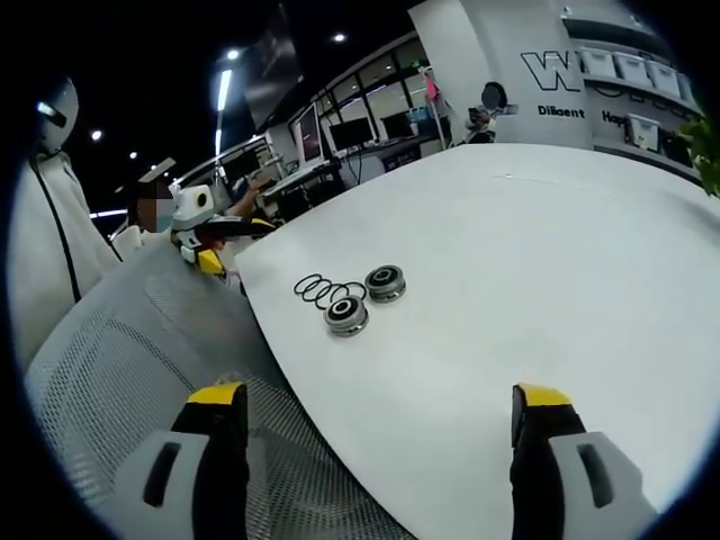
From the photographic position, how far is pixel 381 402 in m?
0.155

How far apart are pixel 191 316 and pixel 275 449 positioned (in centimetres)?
18.4

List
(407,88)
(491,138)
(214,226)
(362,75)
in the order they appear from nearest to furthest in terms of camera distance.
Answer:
(214,226) < (491,138) < (407,88) < (362,75)

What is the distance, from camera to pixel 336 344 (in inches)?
8.57

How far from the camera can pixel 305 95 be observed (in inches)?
151.07

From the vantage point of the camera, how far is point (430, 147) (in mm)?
2282

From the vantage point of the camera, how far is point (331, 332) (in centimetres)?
23.4

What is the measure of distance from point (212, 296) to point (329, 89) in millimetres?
5277

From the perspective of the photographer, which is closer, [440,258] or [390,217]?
[440,258]

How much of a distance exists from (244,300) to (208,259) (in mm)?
120

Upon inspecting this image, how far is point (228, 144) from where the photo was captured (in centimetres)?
416.3

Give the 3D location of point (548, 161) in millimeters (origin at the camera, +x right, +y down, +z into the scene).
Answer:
(527, -341, 499)

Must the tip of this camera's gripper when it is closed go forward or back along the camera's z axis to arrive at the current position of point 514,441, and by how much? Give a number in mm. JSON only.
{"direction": "back", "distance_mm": 59}

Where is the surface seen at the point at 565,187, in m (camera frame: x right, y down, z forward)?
(0.393, -0.180, 0.336)

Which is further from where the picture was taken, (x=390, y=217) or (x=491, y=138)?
(x=491, y=138)

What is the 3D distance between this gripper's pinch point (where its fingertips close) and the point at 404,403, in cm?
4.1

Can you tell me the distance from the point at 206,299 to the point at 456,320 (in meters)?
0.318

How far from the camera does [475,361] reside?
0.156 metres

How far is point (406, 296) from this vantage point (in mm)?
243

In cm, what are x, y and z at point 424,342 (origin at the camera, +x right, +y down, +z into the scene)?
(4.5, 5.4, 18.8)

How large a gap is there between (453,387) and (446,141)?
2.829 metres

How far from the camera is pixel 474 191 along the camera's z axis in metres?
0.428

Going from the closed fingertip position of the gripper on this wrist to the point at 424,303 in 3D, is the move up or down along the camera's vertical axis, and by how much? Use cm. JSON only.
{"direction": "up", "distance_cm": 3.6}

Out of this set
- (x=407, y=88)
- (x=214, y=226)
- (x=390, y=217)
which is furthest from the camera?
(x=407, y=88)

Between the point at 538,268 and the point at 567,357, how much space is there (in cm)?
11.2

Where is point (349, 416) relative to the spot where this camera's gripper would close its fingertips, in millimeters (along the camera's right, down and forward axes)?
(-19, 40, 26)

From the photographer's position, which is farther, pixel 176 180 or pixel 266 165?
pixel 176 180
